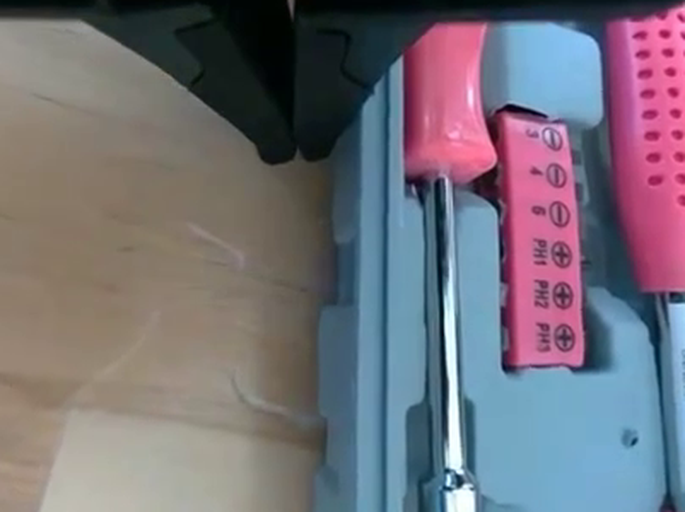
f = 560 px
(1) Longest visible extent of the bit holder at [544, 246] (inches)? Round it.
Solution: Somewhere around 2 inches.
